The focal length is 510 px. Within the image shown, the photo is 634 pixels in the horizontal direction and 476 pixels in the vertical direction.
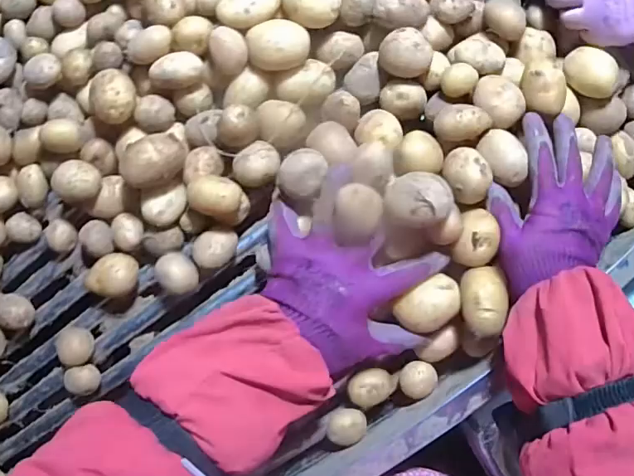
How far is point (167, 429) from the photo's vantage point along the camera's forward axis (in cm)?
31.7

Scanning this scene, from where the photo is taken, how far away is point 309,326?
382 millimetres

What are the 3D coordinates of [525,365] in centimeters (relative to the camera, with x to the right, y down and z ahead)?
(15.6, 9.5, 35.1)

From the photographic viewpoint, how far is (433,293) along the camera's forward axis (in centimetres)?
40.0

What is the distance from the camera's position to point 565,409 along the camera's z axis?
1.043 ft

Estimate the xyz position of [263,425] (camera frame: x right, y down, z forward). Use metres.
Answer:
(-0.036, 0.129, 0.334)

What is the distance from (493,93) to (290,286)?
0.753 feet

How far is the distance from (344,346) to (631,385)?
226 millimetres

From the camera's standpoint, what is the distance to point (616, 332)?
315 millimetres

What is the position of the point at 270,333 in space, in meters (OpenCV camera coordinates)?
(-0.033, 0.069, 0.361)

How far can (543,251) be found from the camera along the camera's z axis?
380 millimetres

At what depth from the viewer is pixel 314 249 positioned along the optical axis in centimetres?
39.6

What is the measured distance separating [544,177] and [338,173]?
0.546 ft

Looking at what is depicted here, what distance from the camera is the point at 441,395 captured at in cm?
42.2

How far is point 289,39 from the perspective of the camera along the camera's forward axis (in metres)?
0.40
